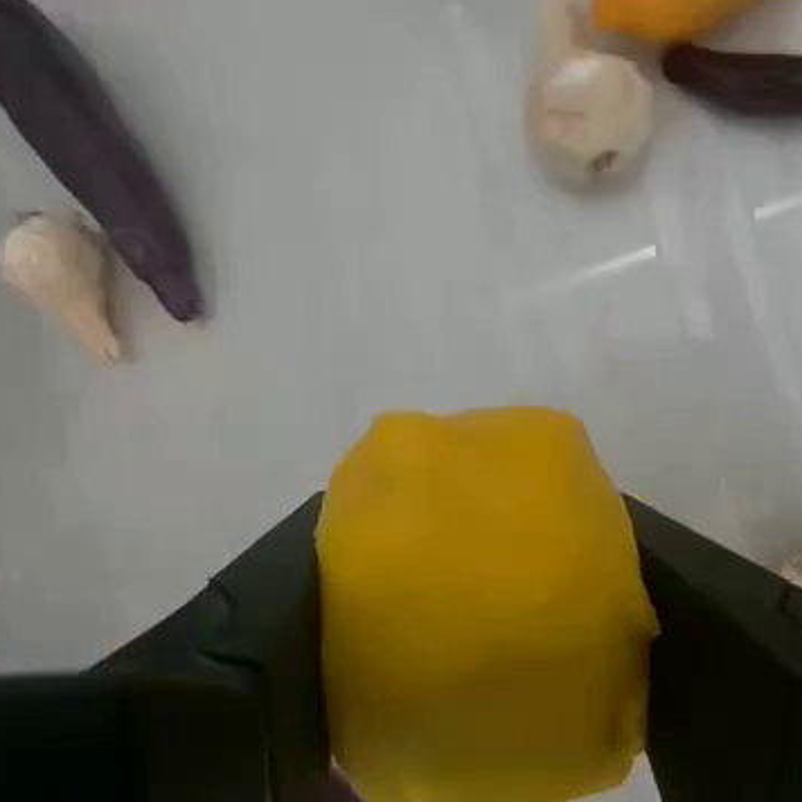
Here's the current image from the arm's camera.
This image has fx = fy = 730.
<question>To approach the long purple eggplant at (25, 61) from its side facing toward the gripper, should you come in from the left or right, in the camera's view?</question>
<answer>right</answer>
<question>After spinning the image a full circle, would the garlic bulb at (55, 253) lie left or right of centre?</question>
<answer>left</answer>
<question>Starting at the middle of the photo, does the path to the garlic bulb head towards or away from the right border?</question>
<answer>away from</answer>
